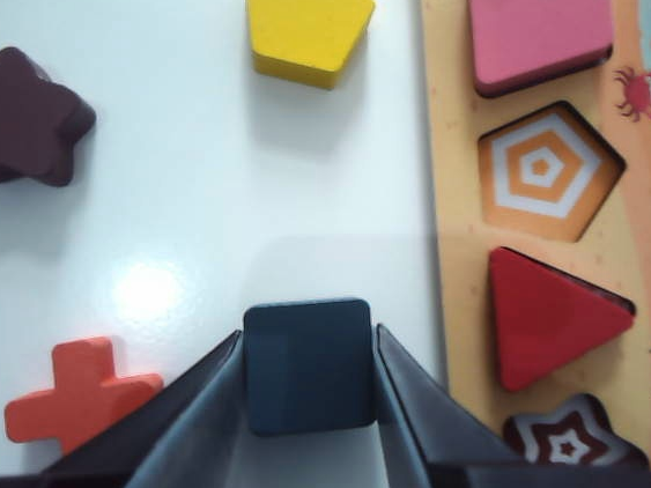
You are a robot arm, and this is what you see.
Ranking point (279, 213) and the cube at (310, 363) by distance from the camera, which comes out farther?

Point (279, 213).

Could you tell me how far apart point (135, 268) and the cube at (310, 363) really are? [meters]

0.06 m.

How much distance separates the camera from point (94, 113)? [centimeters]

15 cm.

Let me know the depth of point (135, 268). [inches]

6 in.

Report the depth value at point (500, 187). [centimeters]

15 cm.

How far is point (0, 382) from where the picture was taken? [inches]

6 in.

